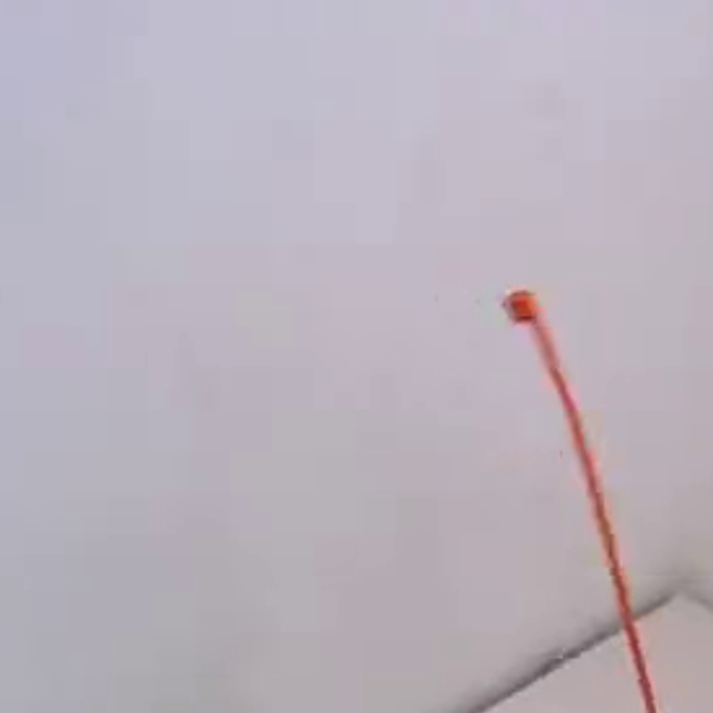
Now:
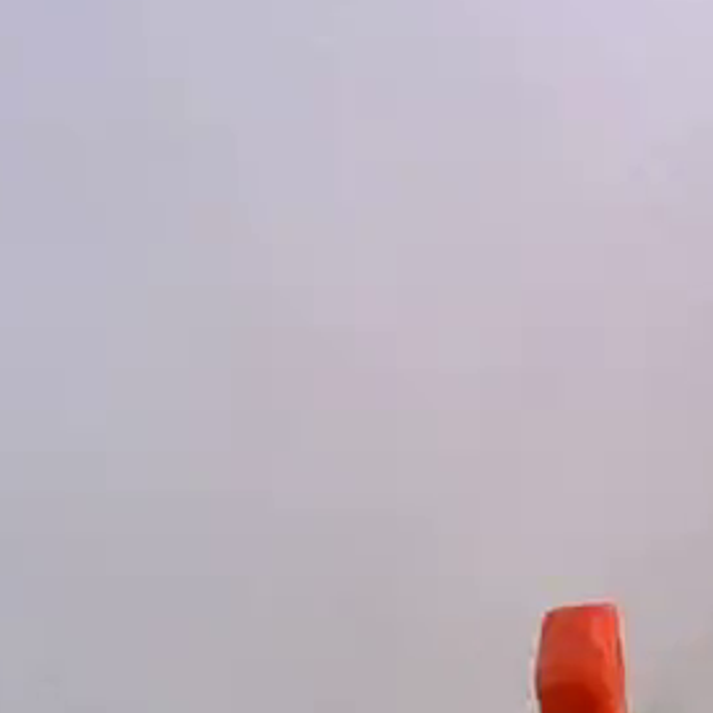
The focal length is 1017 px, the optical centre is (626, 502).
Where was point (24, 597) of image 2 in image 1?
[24, 592]
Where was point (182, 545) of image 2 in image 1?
[163, 503]
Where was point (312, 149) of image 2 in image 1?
[150, 56]
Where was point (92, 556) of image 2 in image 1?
[76, 535]
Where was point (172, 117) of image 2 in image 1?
out of view
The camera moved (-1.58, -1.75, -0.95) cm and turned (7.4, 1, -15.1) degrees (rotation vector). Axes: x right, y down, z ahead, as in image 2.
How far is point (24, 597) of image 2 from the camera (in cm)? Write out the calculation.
Same point in image 1: (24, 592)
Lens distortion: too large to triangulate
Depth by eye ≈ 43.4 cm
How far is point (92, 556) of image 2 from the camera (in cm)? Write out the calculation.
Same point in image 1: (76, 535)
Lens distortion: small
With the camera's turn undone = (76, 535) rotated by (-7.4, -1, 15.1) degrees = (44, 517)
Parallax in x = 44 - 92 = -48 px
Pixels from centre = 44 - 626 = -582 px
Depth = (focal length · move right - pixels from centre · move ahead) / parallax = (1017 · (-1.58) - (-582) · (-0.95)) / (-48) = (-1606.86 - 552.9) / (-48) = -2159.76 / (-48) = 45.0 cm
